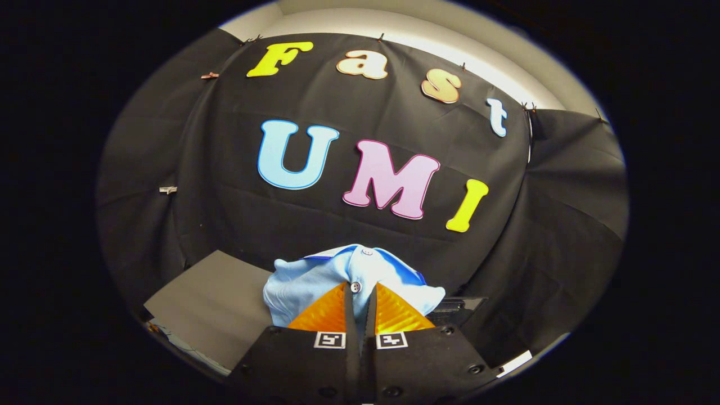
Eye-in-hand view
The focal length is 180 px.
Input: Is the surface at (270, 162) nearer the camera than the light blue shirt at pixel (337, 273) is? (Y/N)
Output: N
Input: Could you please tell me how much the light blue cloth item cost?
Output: I'm sorry, but the photo doesn't show what it cost, so I can't tell.
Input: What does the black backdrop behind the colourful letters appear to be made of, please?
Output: It appears to be made of fabric.
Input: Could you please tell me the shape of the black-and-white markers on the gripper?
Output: They look square.
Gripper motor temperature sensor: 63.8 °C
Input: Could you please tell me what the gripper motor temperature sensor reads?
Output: The gripper motor temperature sensor reads 63.8 °C.
